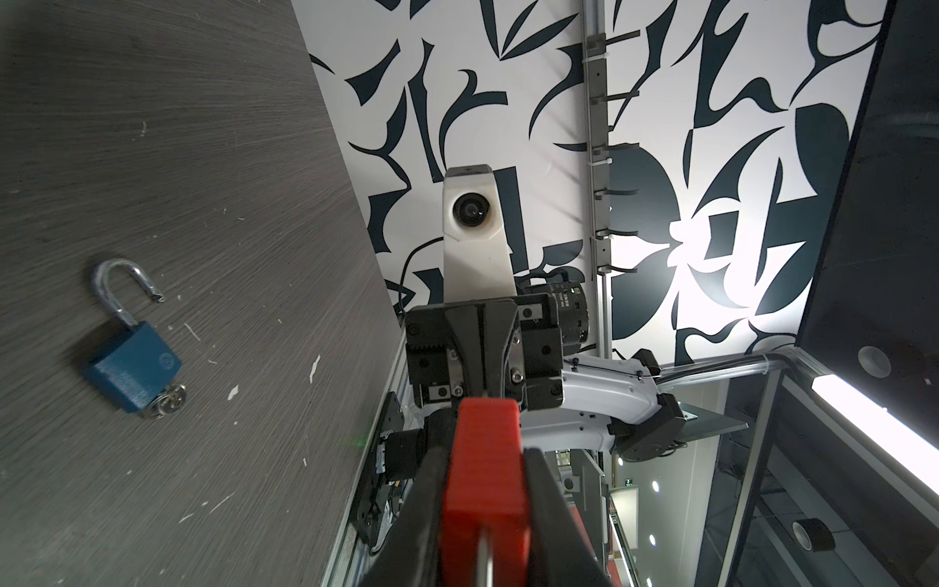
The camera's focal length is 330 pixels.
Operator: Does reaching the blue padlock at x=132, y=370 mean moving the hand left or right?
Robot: left
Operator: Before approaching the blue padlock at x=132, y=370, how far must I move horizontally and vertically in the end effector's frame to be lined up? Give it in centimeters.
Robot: left by 19.7 centimetres; down by 3.9 centimetres
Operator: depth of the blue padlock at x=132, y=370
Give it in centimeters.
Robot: 18.7 centimetres
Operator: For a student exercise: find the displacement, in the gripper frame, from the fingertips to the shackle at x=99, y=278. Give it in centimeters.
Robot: left by 21.6 centimetres; up by 0.5 centimetres; forward by 10.9 centimetres
